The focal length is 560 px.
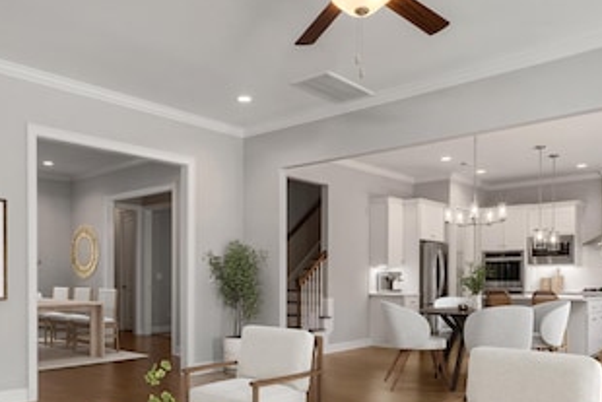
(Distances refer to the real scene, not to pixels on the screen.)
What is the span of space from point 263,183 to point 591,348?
5.04m

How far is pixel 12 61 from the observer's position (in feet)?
15.7

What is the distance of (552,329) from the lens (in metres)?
6.17

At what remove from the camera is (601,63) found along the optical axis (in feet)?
15.7

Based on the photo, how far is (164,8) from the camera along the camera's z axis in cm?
402

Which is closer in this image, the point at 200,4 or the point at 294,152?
the point at 200,4

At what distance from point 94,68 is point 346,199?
500 cm

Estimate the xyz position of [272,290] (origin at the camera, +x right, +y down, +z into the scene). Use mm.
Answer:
(-370, 1106, 6699)

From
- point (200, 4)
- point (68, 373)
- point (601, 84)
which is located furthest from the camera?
point (68, 373)

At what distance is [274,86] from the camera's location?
5.73 m

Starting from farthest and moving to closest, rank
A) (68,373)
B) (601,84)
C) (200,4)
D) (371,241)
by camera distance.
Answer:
(371,241)
(68,373)
(601,84)
(200,4)

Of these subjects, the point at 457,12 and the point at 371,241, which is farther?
the point at 371,241

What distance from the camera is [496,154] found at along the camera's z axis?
876 centimetres

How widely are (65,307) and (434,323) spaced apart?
5.14 m

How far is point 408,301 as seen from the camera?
917 centimetres

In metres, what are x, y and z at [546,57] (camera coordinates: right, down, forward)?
(1.92, -1.10, 4.99)

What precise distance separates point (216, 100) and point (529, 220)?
21.8 ft

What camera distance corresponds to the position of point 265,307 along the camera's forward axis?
6.72 metres

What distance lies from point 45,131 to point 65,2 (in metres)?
1.58

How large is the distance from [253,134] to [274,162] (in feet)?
1.74

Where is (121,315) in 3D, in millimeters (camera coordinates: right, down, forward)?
(-3445, 2182, 10033)

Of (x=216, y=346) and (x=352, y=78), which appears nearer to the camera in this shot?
(x=352, y=78)

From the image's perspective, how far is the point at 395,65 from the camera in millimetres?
5245
